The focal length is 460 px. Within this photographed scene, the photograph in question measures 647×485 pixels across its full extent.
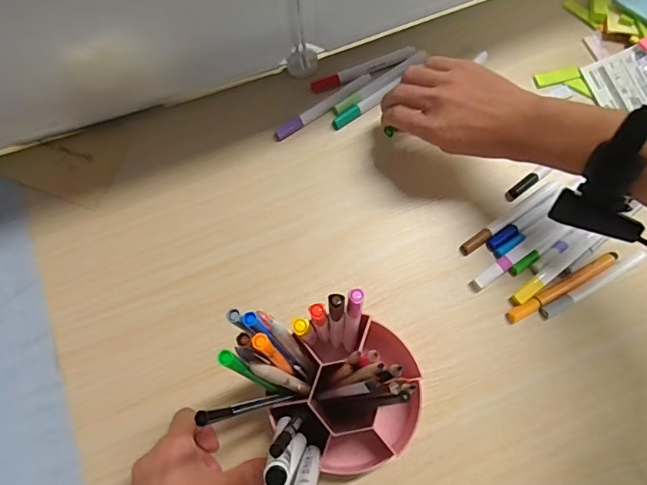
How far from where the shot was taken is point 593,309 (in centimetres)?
44.5

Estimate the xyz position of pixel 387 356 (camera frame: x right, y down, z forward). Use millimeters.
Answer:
(53, 94, 376)

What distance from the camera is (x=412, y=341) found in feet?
1.477

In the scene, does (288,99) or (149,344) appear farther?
(288,99)

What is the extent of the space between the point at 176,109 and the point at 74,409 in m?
0.334

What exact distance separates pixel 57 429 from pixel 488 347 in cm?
41.8

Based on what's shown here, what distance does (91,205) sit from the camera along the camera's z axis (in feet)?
1.603

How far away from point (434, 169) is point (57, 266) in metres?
0.402

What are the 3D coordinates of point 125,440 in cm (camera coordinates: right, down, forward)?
(-18.7, 18.7, 43.2)

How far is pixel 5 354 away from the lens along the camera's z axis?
1.461 ft

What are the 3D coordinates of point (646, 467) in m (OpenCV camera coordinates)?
(0.294, 0.205, 0.417)

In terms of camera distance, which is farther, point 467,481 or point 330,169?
point 330,169

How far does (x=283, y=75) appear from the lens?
54.1 centimetres

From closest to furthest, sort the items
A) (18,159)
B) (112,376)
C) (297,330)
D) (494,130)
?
(297,330) → (494,130) → (112,376) → (18,159)

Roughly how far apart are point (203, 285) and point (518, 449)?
13.66 inches

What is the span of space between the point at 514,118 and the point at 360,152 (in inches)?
6.50

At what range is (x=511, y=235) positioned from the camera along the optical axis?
47.2cm

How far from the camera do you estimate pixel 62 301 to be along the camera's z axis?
1.485 ft

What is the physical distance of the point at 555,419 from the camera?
0.436 meters

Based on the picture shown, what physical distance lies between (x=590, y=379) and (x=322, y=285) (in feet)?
0.900

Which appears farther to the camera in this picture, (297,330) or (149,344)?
(149,344)

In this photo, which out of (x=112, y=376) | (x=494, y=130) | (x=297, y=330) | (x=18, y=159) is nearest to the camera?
(x=297, y=330)

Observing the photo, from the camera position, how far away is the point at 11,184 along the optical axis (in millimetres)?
488
